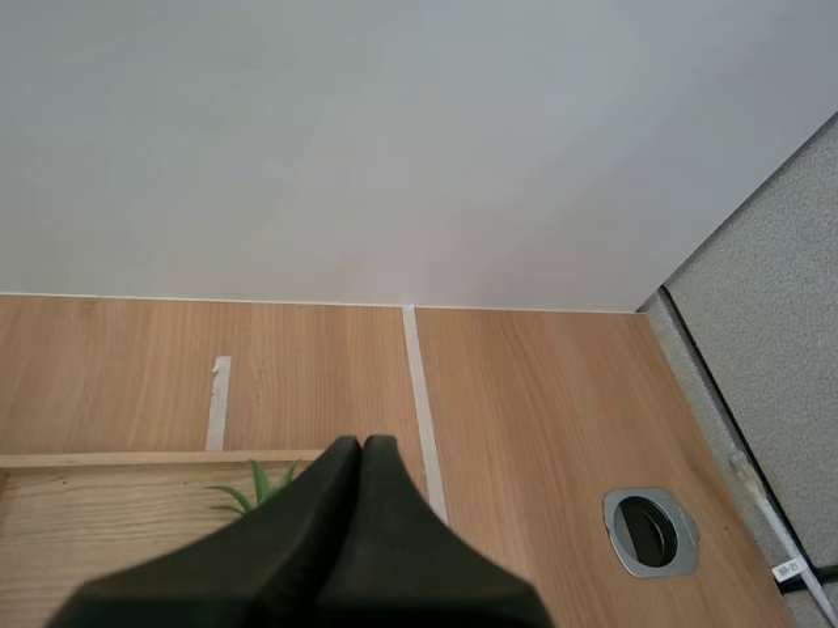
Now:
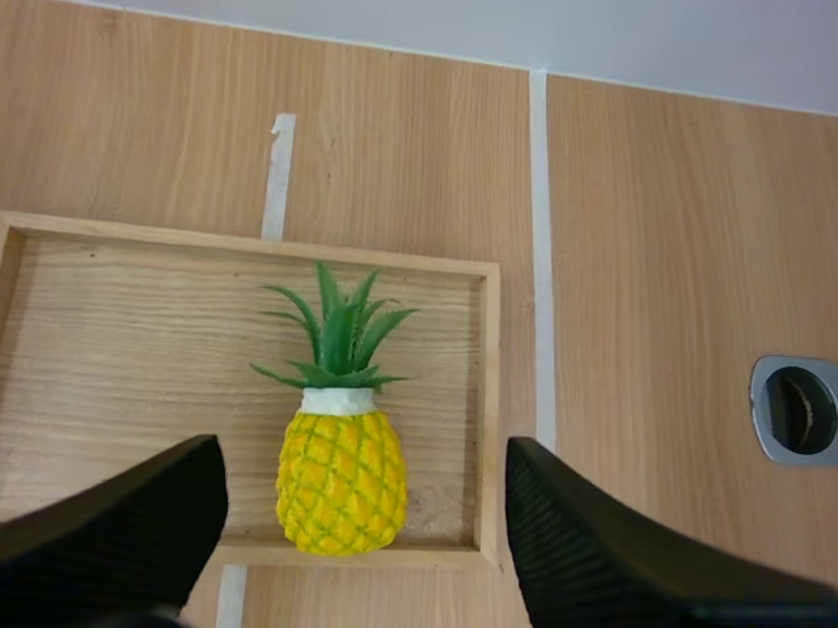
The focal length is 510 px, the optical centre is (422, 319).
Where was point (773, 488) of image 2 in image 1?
[641, 601]
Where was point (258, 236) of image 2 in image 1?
[203, 449]
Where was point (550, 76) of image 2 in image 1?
[417, 309]
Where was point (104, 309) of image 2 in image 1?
[70, 527]
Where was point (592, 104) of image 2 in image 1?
[450, 324]
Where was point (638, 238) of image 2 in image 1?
[498, 415]
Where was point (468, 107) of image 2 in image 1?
[360, 337]
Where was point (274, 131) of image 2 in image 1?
[214, 370]
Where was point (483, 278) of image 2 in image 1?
hidden
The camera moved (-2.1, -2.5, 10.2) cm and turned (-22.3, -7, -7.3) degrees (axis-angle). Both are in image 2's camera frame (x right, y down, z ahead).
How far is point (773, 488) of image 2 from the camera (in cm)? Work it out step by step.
Same point in image 1: (641, 601)
Lens distortion: small
Without the rotation = (641, 601) rotated by (22.3, 7, 7.3) degrees = (661, 413)
Shift in x = 661 - 773 = -112 px
Pixels from centre = 661 - 422 = 239 px
Depth = (focal length · move right - pixels from centre · move ahead) / shift = (510 · (-2.1) - 239 · 10.2) / (-112) = (-1071 - 2437.8) / (-112) = -3508.8 / (-112) = 31.3 cm
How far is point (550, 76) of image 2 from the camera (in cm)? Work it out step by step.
Same point in image 1: (417, 309)
Lens distortion: small
Without the rotation = (417, 309) rotated by (22.3, 7, 7.3) degrees = (498, 101)
Shift in x = 498 - 550 = -52 px
Pixels from centre = 498 - 422 = 76 px
Depth = (focal length · move right - pixels from centre · move ahead) / shift = (510 · (-2.1) - 76 · 10.2) / (-52) = (-1071 - 775.2) / (-52) = -1846.2 / (-52) = 35.5 cm
